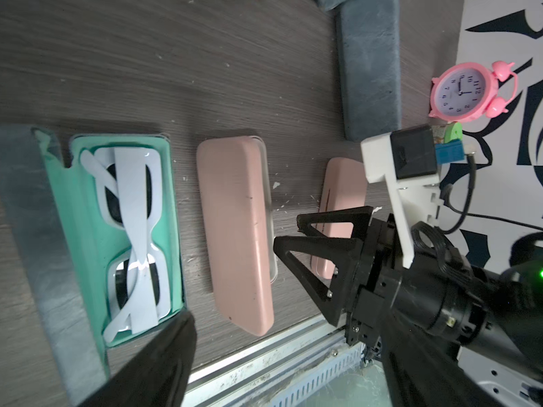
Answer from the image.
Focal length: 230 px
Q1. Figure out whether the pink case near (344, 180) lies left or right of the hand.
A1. right

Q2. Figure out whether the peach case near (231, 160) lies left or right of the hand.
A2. left

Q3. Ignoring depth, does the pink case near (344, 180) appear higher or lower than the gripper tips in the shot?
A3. higher

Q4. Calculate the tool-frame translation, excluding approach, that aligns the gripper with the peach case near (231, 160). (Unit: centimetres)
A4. 4.0 centimetres to the left; 3.1 centimetres up

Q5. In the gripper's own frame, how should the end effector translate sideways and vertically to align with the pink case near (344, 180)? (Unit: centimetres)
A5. 8.8 centimetres to the right; 3.4 centimetres down

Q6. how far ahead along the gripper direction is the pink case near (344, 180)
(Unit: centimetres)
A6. about 22.9 centimetres

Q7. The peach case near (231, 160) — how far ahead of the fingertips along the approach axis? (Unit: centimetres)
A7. about 11.3 centimetres

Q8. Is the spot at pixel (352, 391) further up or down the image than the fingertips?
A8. down

